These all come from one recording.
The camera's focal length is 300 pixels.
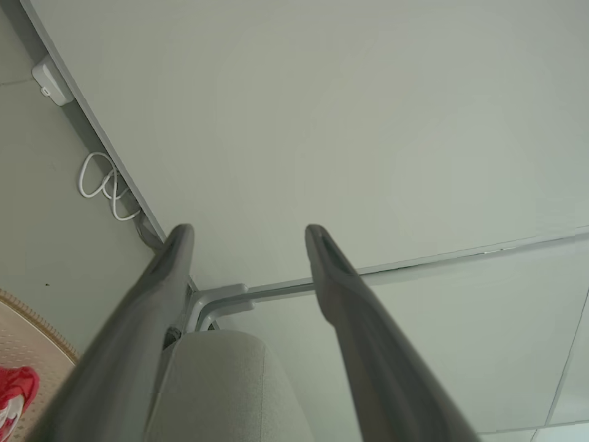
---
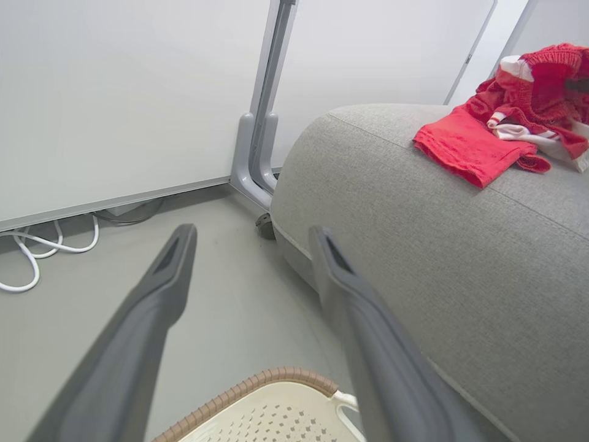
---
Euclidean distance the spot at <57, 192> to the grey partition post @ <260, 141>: 45.4 centimetres
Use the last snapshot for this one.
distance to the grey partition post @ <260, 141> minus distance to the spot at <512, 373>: 42.4 centimetres
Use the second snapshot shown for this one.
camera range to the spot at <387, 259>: 39.8 centimetres
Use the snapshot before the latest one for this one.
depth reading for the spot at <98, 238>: 67.1 centimetres
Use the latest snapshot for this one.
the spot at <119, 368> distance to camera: 5.7 centimetres
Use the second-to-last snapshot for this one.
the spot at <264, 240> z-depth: 84.8 centimetres
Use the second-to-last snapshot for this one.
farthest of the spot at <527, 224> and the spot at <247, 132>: the spot at <527, 224>
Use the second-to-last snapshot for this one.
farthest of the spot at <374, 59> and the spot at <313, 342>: the spot at <313, 342>
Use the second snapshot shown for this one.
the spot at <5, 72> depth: 33.5 centimetres
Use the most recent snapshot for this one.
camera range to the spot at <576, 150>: 35.8 centimetres
